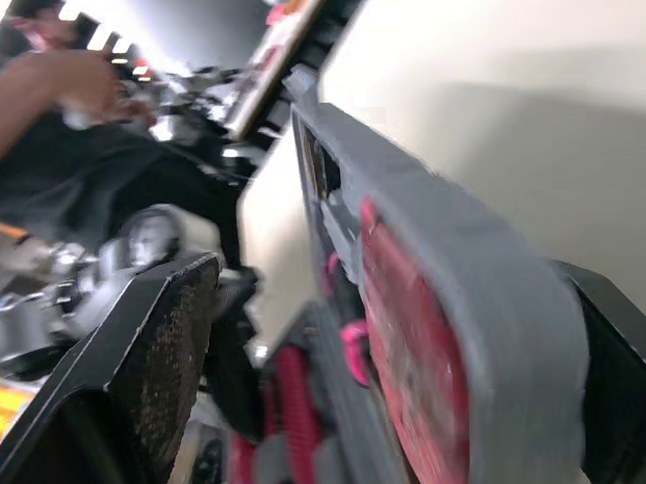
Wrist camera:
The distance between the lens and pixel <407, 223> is 70mm.
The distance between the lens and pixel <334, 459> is 188mm.
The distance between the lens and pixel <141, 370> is 60mm.
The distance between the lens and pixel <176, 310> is 73mm.
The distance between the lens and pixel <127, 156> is 866mm.
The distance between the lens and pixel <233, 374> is 244mm.
